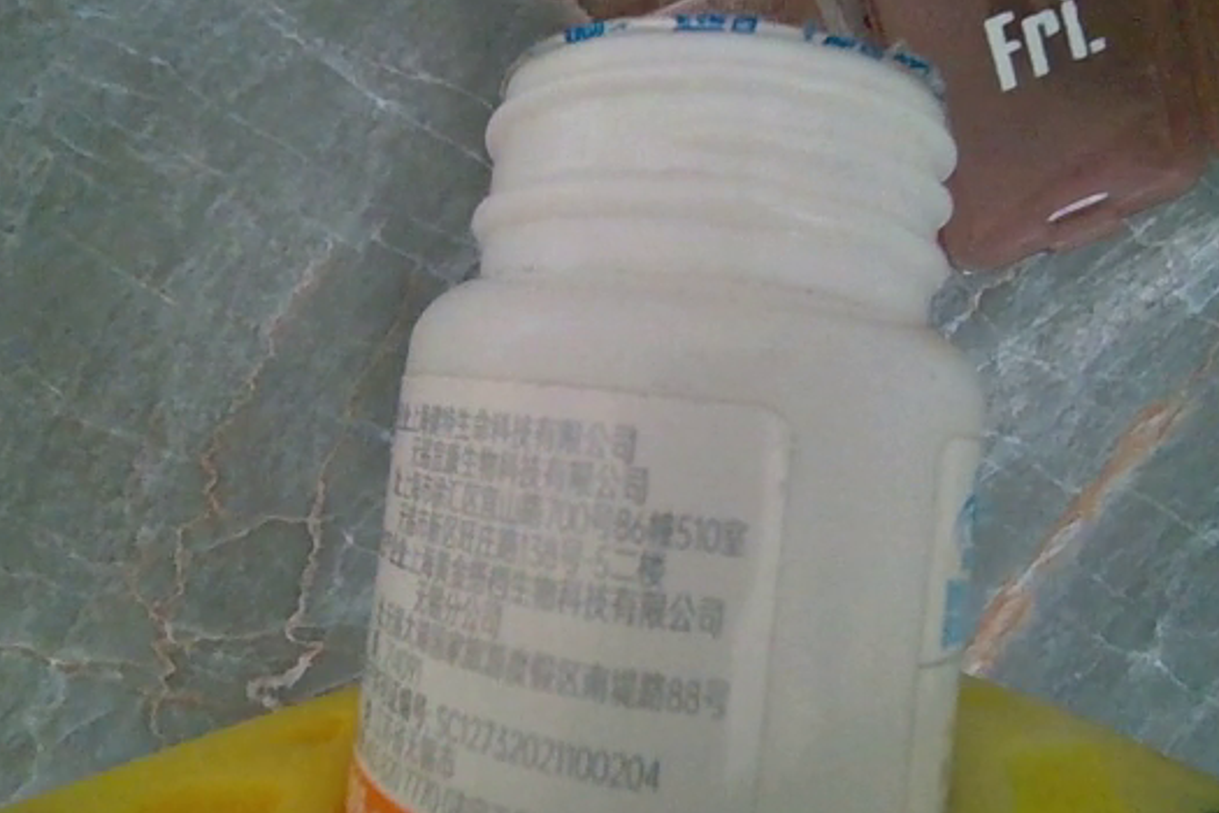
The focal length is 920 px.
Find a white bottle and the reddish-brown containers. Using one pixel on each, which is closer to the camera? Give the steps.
White bottle: pixel (702, 416), depth ~ 5.5 cm
Reddish-brown containers: pixel (1050, 26), depth ~ 8.7 cm
Compare the depths: 5.5 < 8.7
Closer: white bottle
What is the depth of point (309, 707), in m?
0.081
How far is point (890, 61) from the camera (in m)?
0.062
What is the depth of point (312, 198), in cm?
11.2
